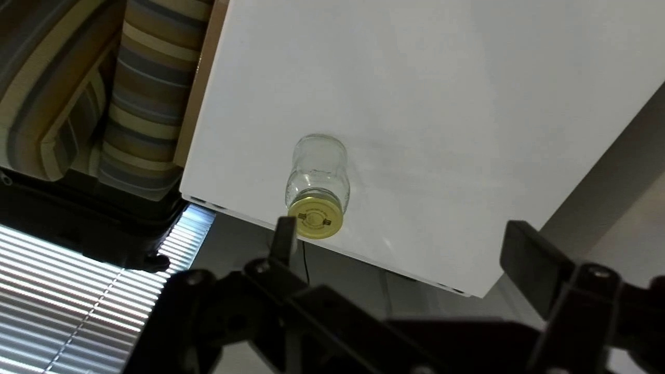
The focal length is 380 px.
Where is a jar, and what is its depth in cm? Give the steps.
Location: (317, 185)
Edges: (288, 180), (349, 192)
Size in the image = sqrt((349 - 288)**2 + (192 - 180)**2) = 62 px
Real size ~ 7.6 cm
Distance from the camera = focal length * real size / size in the image = 380 * 7.6 / 62 = 46.6 cm
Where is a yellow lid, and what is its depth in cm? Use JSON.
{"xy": [315, 208], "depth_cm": 44.3}
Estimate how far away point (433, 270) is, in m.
0.714
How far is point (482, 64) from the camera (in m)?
0.536
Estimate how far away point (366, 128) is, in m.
0.581
